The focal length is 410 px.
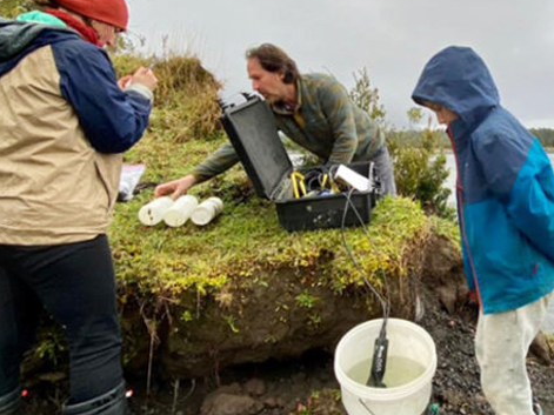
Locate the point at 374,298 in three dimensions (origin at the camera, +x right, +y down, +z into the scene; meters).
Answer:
(0.55, 0.50, 2.19)

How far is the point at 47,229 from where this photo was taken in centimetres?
161

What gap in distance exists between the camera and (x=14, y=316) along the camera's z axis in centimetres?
181

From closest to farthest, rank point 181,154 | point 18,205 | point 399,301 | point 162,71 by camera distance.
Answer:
point 18,205 → point 399,301 → point 181,154 → point 162,71

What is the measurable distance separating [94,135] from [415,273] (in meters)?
1.93

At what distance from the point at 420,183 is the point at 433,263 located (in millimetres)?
2965

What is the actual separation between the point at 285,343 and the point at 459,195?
133 cm

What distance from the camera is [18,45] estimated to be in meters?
1.57

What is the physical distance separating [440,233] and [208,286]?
2.82 meters

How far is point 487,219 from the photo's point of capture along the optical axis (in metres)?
1.57

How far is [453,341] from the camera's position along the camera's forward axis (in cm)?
322

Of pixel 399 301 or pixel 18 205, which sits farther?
pixel 399 301

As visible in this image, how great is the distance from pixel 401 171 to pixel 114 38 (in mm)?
5372

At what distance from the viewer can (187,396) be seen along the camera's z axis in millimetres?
2448

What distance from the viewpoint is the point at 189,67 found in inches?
305

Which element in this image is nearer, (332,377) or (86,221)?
(86,221)

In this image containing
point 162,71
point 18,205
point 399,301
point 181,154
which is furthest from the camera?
point 162,71

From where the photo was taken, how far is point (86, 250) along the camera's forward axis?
5.56 feet

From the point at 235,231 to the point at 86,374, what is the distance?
127 cm

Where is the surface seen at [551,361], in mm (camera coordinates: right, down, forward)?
(2389, 1340, 3292)

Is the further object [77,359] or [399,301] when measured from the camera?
[399,301]

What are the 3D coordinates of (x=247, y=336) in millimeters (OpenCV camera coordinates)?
(-160, 740, 2301)

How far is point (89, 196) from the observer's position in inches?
68.2
